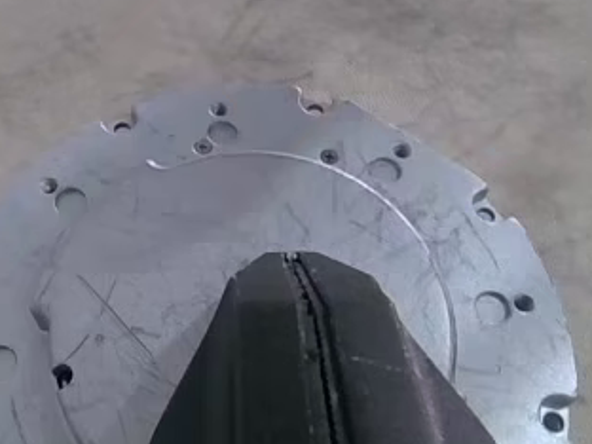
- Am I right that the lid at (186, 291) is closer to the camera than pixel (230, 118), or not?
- Yes.
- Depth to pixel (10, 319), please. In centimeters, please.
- 11.8 centimeters.
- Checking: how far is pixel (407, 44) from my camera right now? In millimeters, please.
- 172 millimeters.
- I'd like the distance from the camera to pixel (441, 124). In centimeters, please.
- 15.8 centimeters.
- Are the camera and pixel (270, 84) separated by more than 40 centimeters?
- No.
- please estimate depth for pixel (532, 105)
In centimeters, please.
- 16.7 centimeters.
